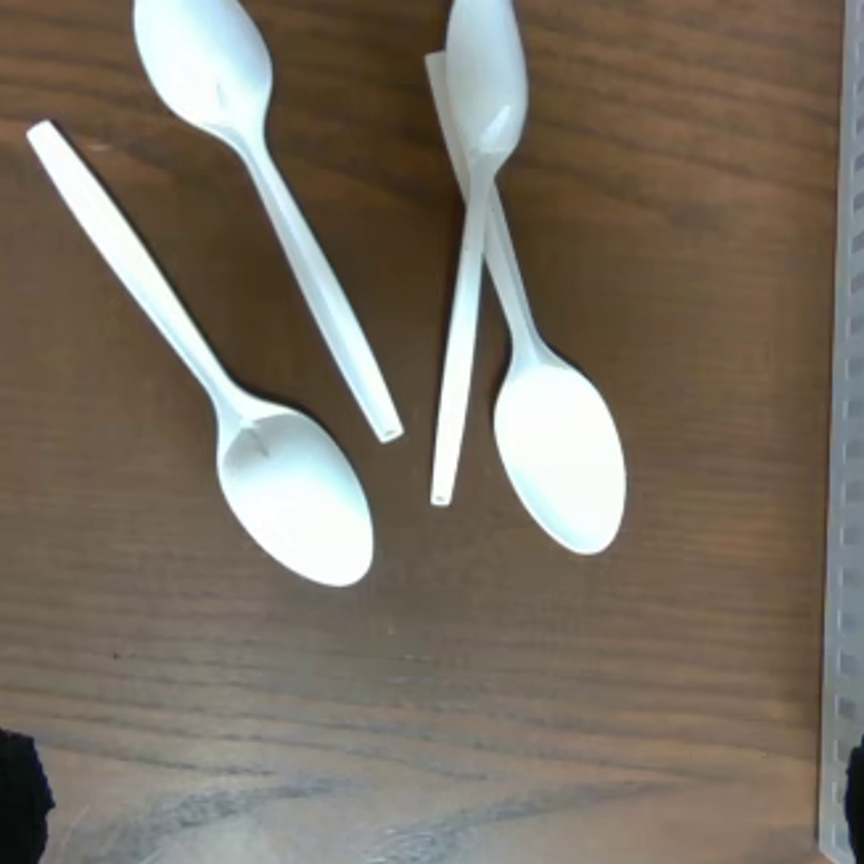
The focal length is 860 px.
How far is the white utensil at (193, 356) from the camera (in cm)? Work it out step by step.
Actual span ~ 16.9 cm
Edge pixels: (27, 135), (358, 577)
Apparent span = sqrt((358 - 27)**2 + (577 - 135)**2) = 552 px
Depth = focal length * actual span / apparent span = 860 * 16.9 / 552 = 26.3 cm
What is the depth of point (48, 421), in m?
0.257
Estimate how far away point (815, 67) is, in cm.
29.3
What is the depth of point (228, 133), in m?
0.266
